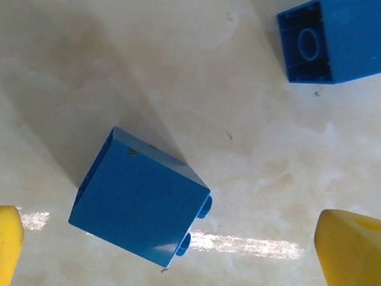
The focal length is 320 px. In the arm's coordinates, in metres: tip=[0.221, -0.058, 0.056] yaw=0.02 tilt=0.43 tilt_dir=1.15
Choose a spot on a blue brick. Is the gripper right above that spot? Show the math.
Blue brick: at (140, 198)
Spot straight below the gripper: (160, 205)
Error right in the picture ≈ -0.007 m
Error up in the picture ≈ 0.003 m
Picture right, in the arm's axes = (cos(yaw), sin(yaw)) = (cos(0.02), sin(0.02)) = (1.000, 0.020)
Picture up, in the arm's axes = (-sin(yaw), cos(yaw)) = (-0.020, 1.000)
Move = error right * picture right + error up * picture up = -0.007 * (1.000, 0.020) + 0.003 * (-0.020, 1.000) = (-0.007, 0.003) m
Target = tip + move = (0.221, -0.058) + (-0.007, 0.003) = (0.214, -0.055) m
Distance to move = sqrt((-0.007)^2 + 0.003^2) = 0.008 m
Lined up (within 0.02 m)? 0.008 < 0.02, so yes
